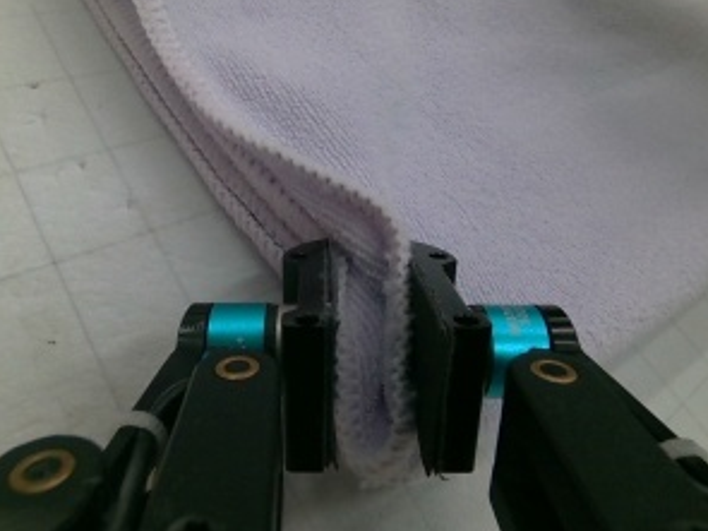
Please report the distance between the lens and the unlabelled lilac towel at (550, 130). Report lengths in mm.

Depth: 182 mm.

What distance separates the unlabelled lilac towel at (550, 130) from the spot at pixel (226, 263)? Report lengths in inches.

Close to 4.9 in.

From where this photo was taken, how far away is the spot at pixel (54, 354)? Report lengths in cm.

9.0 cm from the camera.

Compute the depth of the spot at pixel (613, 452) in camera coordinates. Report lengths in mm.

Around 59 mm.

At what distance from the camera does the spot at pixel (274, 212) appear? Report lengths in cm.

Around 10.2 cm.

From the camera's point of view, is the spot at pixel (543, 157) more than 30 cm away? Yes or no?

no

